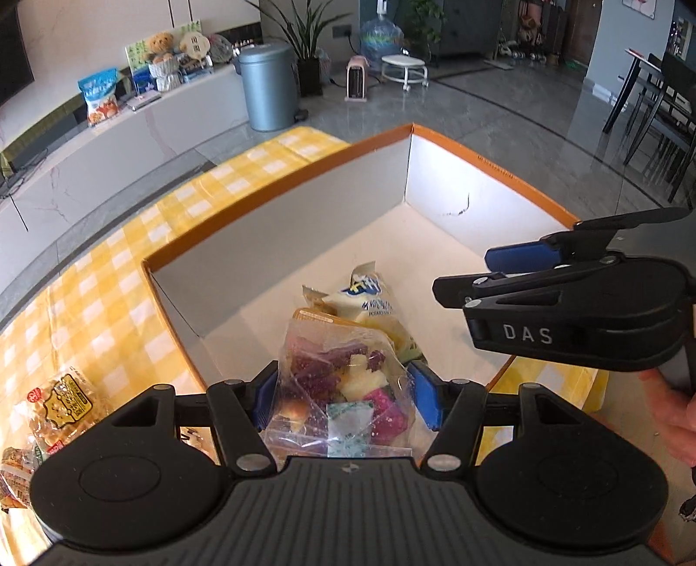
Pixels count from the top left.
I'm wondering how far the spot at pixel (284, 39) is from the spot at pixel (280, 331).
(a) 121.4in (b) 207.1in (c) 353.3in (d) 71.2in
(d)
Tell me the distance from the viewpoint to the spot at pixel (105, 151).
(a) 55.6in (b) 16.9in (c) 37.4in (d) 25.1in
(c)
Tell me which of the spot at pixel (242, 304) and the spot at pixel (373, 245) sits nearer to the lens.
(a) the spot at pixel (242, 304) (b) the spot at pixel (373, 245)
(a)
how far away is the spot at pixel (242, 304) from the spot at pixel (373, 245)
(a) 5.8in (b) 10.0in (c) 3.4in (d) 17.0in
(a)
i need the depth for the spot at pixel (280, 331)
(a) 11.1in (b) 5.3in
(a)
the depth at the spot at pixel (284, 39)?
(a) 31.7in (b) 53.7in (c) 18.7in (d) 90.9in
(b)
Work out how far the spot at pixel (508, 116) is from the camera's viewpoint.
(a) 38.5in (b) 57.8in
(b)
